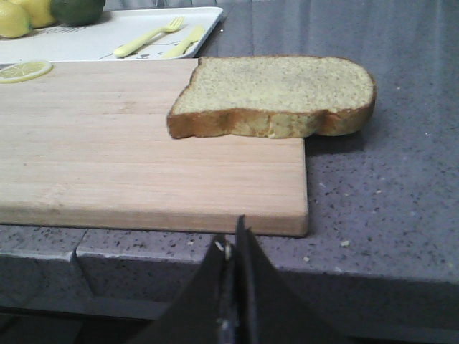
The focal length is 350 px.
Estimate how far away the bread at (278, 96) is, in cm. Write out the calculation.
Physical span ~ 13.9 cm
Opposite edges: (177, 97), (375, 96)
Apparent span = sqrt((375 - 177)**2 + (97 - 96)**2) = 198 px
Distance from the camera = focal length * physical span / apparent span = 350 * 13.9 / 198 = 24.6 cm
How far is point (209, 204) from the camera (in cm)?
18.8
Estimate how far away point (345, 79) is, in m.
0.27
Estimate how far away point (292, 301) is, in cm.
7.4
